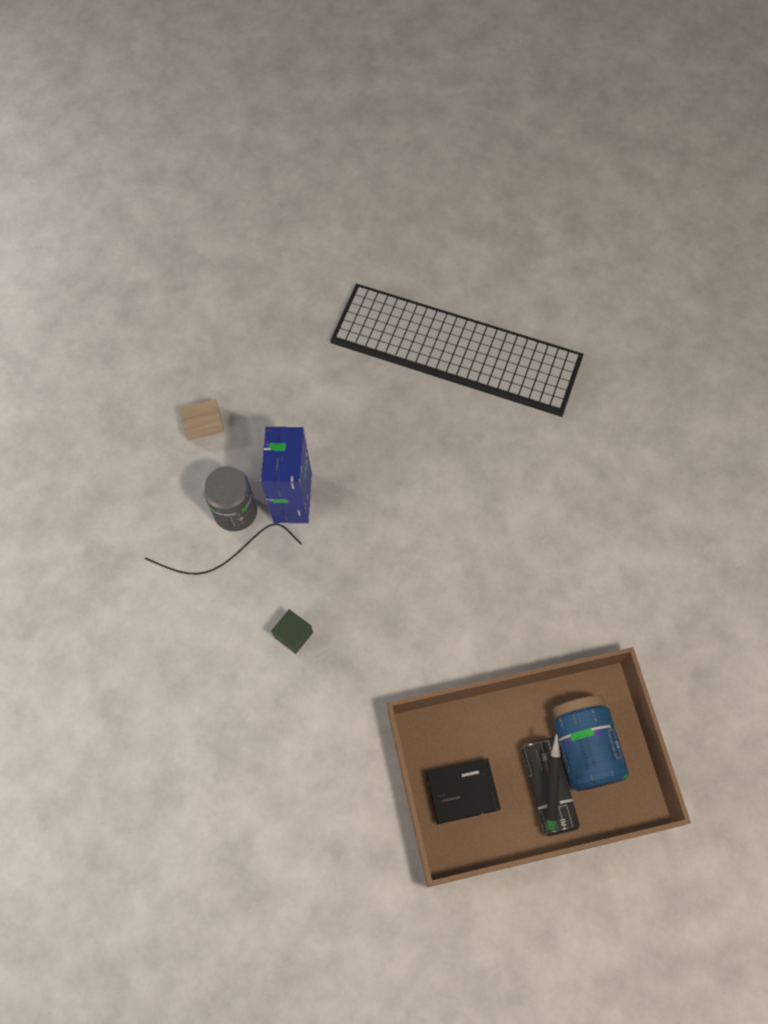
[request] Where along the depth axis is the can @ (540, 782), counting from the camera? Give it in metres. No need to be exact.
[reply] 1.4 m
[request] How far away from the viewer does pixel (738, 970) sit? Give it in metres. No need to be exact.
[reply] 1.4 m
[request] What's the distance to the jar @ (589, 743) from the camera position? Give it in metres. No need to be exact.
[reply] 1.4 m
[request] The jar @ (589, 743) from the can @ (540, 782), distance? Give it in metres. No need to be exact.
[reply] 0.1 m
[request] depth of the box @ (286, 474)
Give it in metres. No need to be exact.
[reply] 1.5 m
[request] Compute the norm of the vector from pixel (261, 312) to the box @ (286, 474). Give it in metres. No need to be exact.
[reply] 0.4 m
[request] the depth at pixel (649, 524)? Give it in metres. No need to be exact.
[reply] 1.6 m
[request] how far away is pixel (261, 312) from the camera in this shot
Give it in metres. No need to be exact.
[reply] 1.8 m
